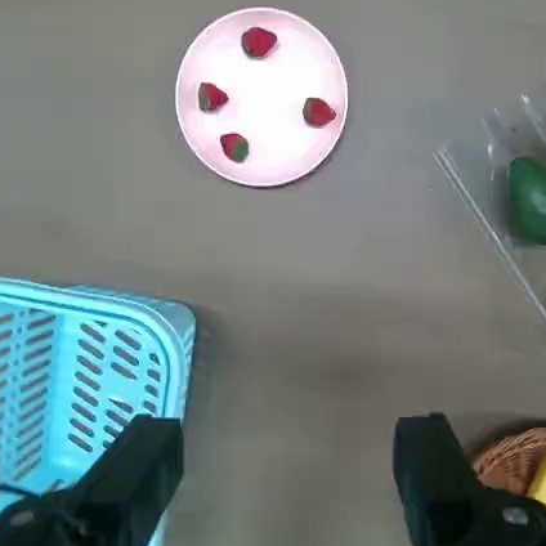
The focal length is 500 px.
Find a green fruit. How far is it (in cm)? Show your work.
Pixel: (538, 211)
Edges: (537, 161), (537, 242)
Apparent size = 242 − 161 = 81 px
Physical size ≈ 8.7 cm
Depth = focal length × physical size ÷ apparent size = 500 × 8.7 ÷ 81 = 53.7 cm
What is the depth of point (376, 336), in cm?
63.1
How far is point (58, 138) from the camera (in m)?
0.605
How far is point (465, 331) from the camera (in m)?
0.627
